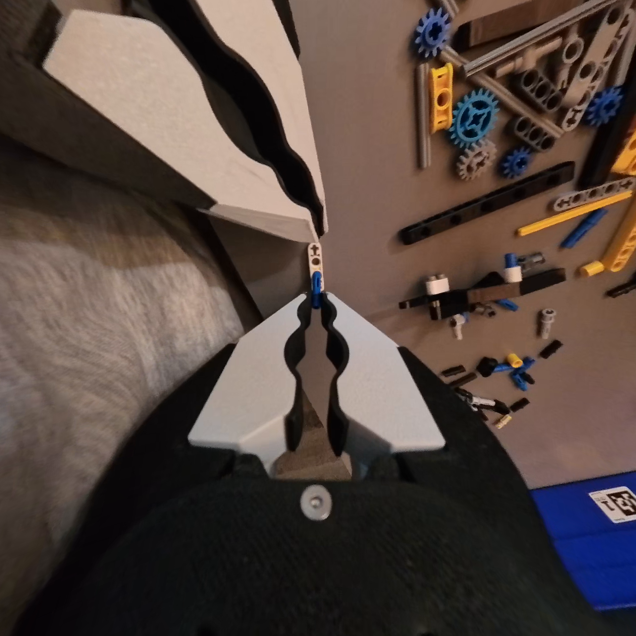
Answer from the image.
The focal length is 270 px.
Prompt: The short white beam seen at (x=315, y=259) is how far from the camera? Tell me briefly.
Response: Looks like 16 cm.

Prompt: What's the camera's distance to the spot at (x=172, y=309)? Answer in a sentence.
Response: It's 10 cm away.

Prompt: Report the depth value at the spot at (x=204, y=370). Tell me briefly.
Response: Roughly 8 cm from the viewpoint.

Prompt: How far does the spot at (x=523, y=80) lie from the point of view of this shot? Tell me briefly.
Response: Approximately 11 cm.

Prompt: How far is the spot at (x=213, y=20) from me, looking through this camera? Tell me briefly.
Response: Close to 7 cm.

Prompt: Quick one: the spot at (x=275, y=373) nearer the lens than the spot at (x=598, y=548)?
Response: Yep.

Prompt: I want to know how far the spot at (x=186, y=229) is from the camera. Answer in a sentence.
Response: It's about 13 cm away.

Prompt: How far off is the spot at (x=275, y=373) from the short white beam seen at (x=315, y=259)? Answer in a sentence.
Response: It's about 9 cm.

